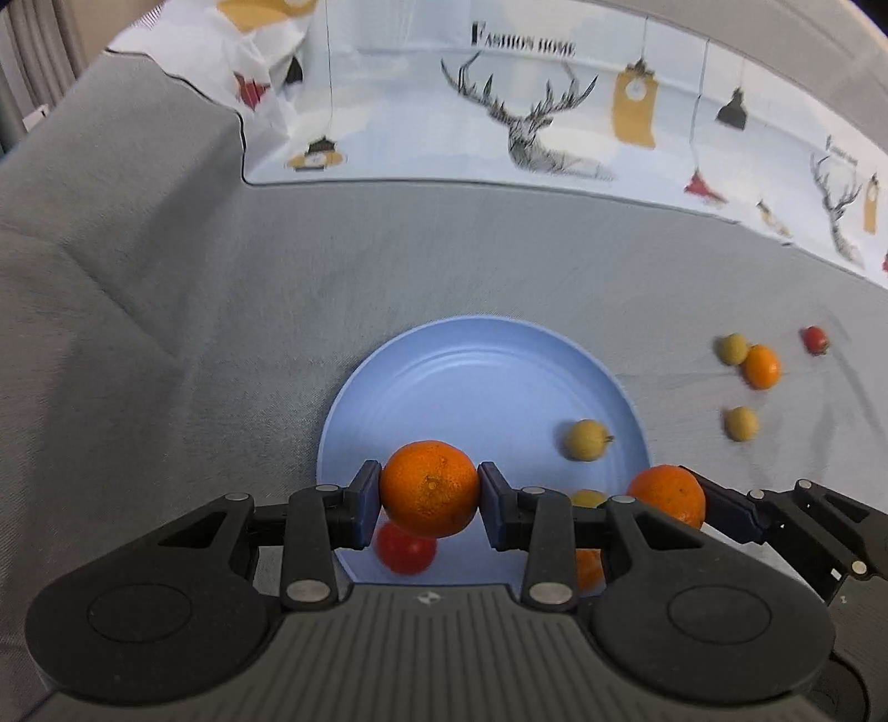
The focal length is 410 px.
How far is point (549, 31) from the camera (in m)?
0.347
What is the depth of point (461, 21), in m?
0.343
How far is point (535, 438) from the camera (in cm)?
24.7
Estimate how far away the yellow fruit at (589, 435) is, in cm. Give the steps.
Actual size ≈ 2.6 cm
Endpoints: (581, 461), (595, 420)
Size in pixels = √((595 - 581)² + (461 - 420)²) = 43 px
Depth = focal length · actual size / size in pixels = 410 · 2.6 / 43 = 24.8 cm
